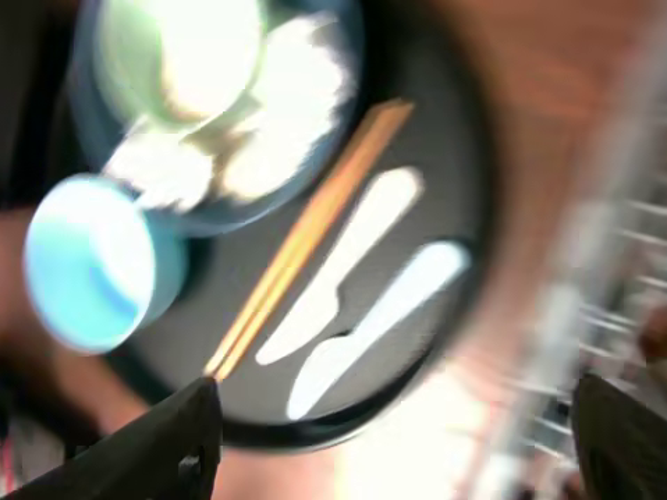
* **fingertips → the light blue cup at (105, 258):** 36 cm
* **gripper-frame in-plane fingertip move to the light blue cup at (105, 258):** 24 cm left, 9 cm down
